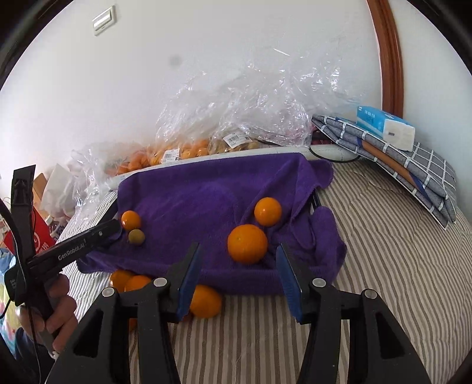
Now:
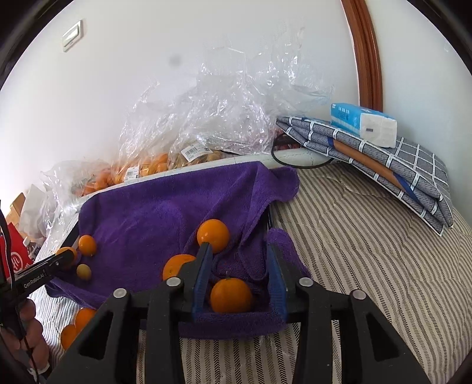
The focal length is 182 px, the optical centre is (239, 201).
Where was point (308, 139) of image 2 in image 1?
[340, 138]
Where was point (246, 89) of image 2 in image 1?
[290, 89]
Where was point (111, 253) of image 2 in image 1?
[158, 228]
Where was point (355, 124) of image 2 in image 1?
[379, 128]
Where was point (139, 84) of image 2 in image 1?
[178, 71]
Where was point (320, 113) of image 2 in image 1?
[347, 114]
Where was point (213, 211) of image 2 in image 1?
[262, 192]
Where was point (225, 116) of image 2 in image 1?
[265, 109]
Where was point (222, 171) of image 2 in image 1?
[268, 159]
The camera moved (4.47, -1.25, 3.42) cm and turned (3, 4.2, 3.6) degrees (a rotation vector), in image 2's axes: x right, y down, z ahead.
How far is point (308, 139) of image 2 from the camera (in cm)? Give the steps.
Match in image 1: (340, 138)
Lens distortion: too large to triangulate
Depth ≈ 27.0 cm
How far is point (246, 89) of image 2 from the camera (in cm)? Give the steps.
Match in image 1: (290, 89)
Lens distortion: too large to triangulate
Depth ≈ 25.1 cm
